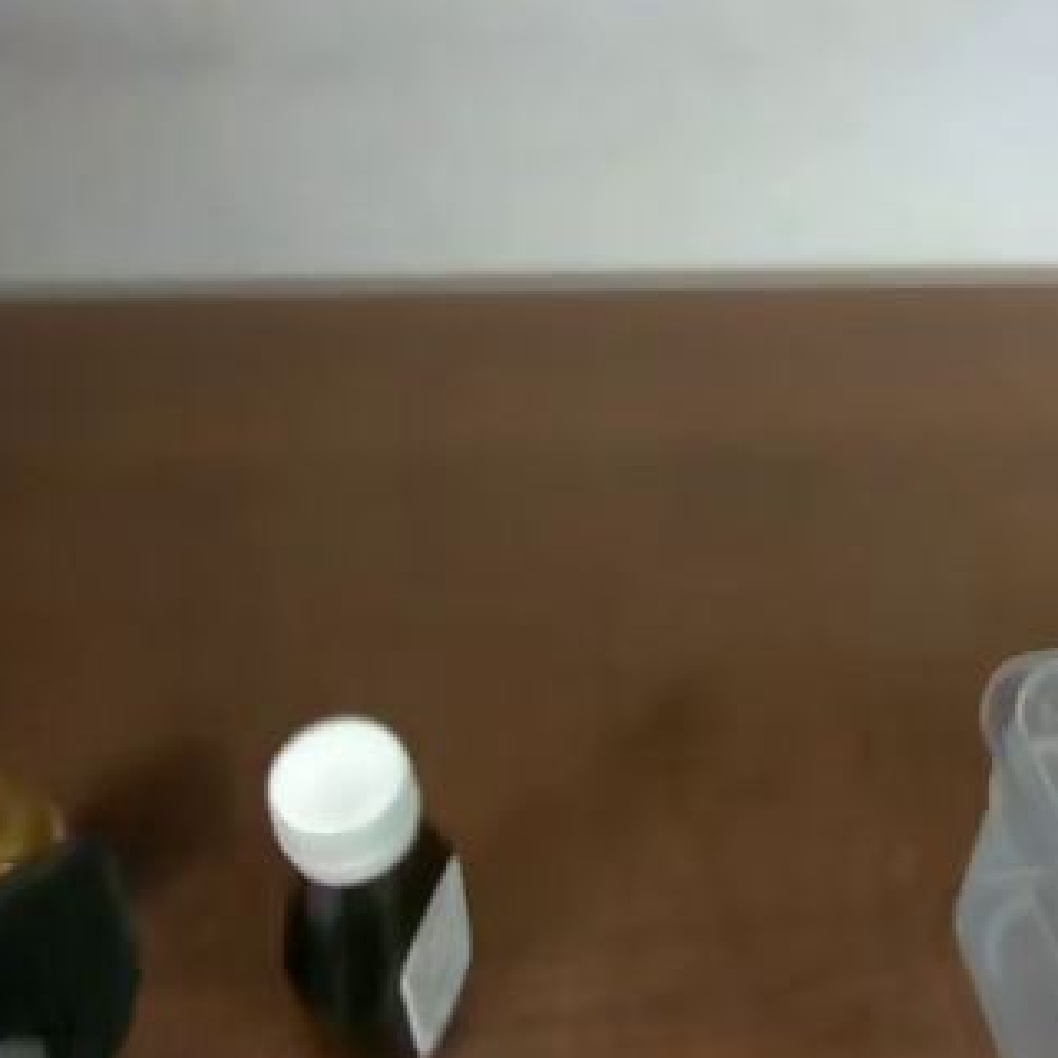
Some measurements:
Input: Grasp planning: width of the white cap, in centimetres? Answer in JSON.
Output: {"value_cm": 3.0}
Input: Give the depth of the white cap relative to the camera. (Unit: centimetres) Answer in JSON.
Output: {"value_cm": 22.0}
